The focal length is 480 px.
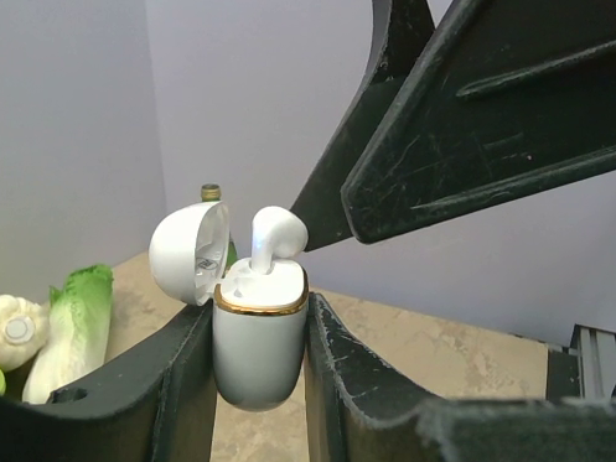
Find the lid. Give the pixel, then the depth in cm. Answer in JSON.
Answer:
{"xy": [192, 253], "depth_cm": 10.8}

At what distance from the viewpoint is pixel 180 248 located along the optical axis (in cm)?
10.9

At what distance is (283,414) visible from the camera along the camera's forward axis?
0.524 meters

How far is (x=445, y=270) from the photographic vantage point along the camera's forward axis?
73.9 centimetres

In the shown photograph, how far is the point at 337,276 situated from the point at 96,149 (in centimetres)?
45.3

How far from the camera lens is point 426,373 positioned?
0.595 metres

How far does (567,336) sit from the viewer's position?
27.28 inches

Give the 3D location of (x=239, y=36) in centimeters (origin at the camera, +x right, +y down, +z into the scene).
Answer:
(-10.9, -30.9, 76.1)

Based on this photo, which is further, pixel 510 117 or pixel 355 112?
pixel 355 112

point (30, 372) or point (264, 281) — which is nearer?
point (264, 281)

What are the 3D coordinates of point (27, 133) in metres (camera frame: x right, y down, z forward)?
(-0.395, -0.138, 0.661)

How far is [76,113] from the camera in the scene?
0.729 meters

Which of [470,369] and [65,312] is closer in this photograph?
[65,312]

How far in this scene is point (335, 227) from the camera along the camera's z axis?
162 mm

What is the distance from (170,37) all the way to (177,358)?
83.8 cm

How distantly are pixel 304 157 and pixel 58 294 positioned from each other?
416 millimetres

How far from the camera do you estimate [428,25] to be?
0.177m

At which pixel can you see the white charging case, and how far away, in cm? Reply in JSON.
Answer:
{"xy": [257, 349], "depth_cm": 10.6}

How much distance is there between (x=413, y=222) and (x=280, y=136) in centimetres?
70.9
